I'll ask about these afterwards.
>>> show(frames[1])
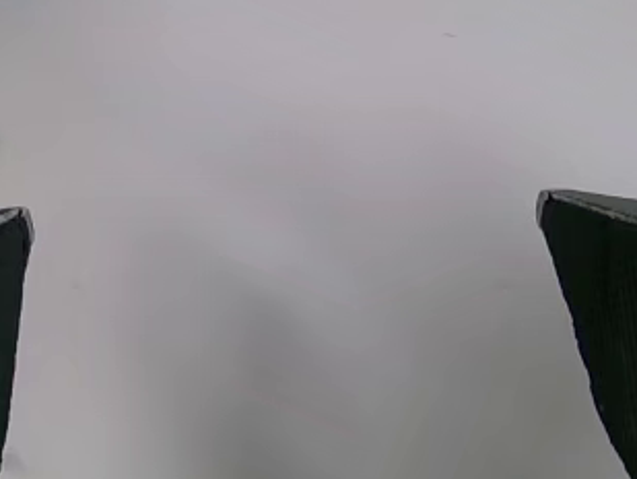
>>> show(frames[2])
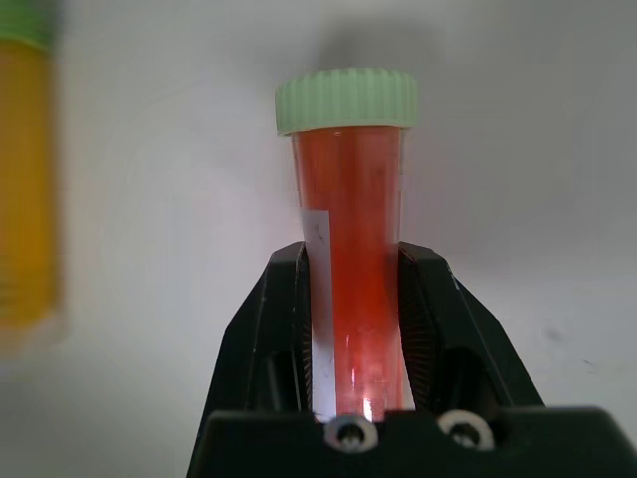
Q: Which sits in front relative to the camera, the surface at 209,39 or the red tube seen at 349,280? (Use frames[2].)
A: The red tube seen at 349,280.
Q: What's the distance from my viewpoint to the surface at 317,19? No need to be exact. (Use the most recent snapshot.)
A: 0.11 m.
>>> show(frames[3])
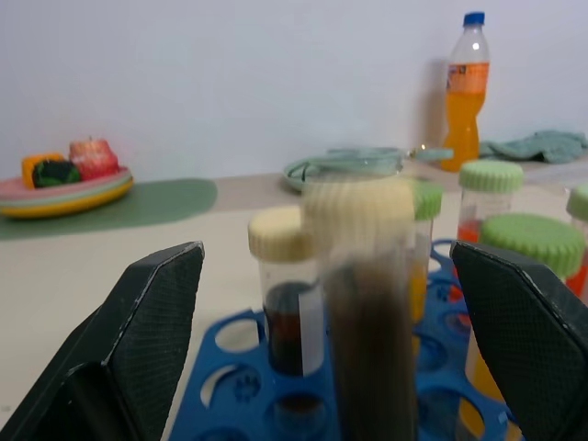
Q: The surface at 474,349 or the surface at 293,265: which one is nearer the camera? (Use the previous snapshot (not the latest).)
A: The surface at 474,349.
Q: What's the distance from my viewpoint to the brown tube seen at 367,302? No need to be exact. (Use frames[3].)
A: 0.09 m.
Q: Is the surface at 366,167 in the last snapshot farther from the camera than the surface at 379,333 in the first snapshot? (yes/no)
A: Yes.
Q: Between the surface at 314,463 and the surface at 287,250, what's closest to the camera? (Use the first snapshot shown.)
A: The surface at 314,463.
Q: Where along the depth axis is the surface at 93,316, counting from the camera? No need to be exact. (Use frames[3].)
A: 0.07 m.
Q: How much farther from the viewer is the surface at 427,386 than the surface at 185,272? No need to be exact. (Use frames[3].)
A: 0.07 m.
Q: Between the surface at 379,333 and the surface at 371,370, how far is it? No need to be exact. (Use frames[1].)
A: 0.01 m.
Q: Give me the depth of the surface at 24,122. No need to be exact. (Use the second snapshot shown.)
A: 0.13 m.
